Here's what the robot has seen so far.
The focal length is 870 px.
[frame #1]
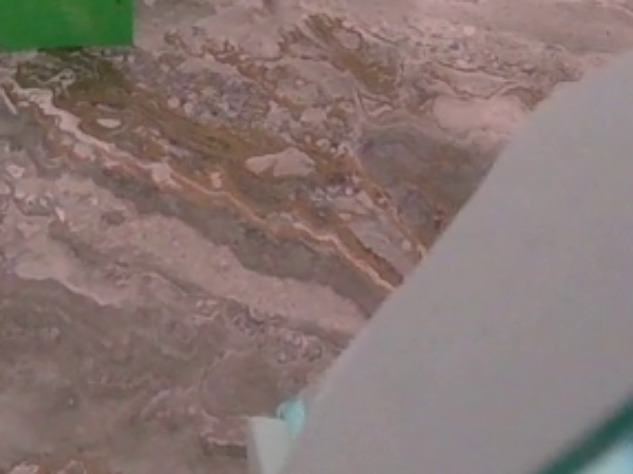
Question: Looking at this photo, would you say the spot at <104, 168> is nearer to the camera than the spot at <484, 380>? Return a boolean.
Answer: false

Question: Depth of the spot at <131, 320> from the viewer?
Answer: 7.5 inches

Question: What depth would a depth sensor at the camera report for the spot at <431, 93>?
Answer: 9.4 inches

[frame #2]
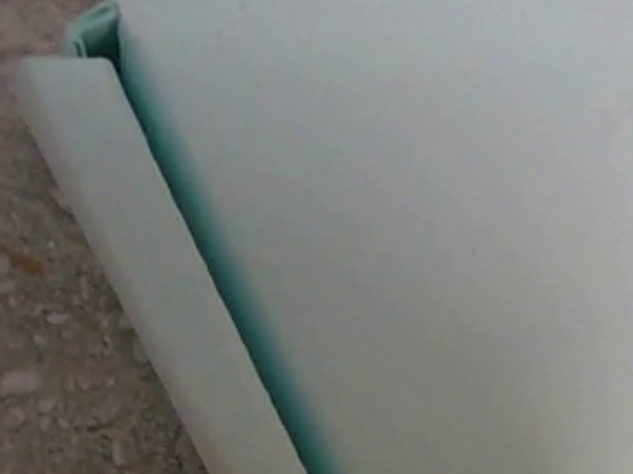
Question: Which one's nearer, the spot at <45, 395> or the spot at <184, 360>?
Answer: the spot at <184, 360>

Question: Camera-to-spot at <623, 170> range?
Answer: 3.9 inches

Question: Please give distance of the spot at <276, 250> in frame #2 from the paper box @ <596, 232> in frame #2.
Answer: 1.5 inches

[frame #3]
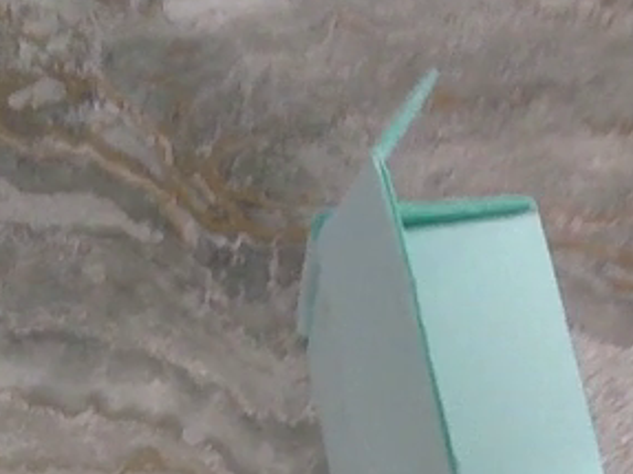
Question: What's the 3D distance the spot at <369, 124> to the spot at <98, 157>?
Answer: 3.2 inches

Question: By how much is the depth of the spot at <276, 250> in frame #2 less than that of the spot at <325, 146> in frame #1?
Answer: 5.5 inches

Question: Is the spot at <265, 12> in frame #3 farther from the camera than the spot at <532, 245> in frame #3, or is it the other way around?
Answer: the spot at <265, 12> in frame #3

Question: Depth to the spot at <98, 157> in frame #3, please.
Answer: 10.7 inches

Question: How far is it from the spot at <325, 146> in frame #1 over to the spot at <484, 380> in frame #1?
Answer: 6.4 inches

